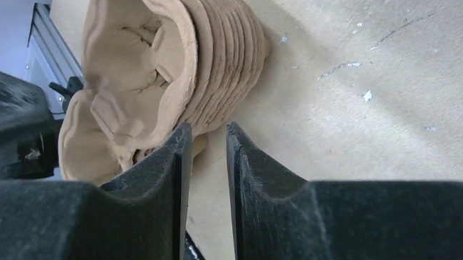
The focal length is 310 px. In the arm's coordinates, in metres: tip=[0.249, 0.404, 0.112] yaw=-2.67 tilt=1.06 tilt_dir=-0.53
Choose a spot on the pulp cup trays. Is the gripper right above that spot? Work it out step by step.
Pulp cup trays: at (189, 55)
Going straight down, the gripper lands at: (307, 110)
Error right in the picture ≈ -0.014 m
Error up in the picture ≈ 0.035 m
Picture right, in the arm's axes = (cos(yaw), sin(yaw)) = (cos(-2.67), sin(-2.67)) = (-0.891, -0.454)
Picture up, in the arm's axes = (-sin(yaw), cos(yaw)) = (0.454, -0.891)
Move = error right × picture right + error up × picture up = -0.014 × (-0.891, -0.454) + 0.035 × (0.454, -0.891) = (0.028, -0.025) m
Goal = tip + move = (0.249, 0.404) + (0.028, -0.025) = (0.277, 0.379) m
Length of the move = √(0.028² + (-0.025)²) = 0.038 m
Lined up (within 0.02 m)? 0.038 ≥ 0.02, so no
